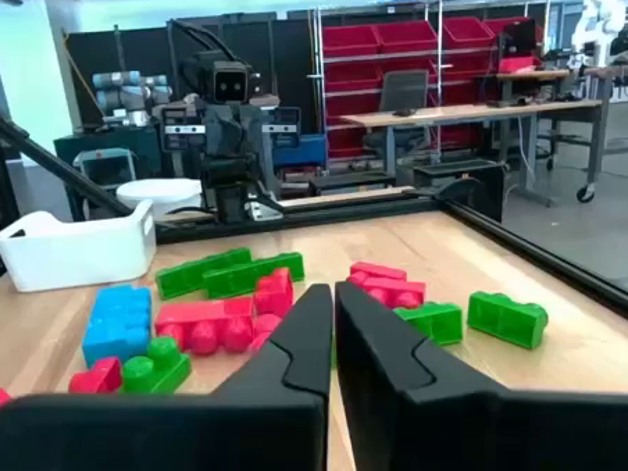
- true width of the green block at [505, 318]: 3.6 centimeters
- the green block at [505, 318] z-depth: 40.6 centimeters
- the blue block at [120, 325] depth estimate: 43.6 centimeters
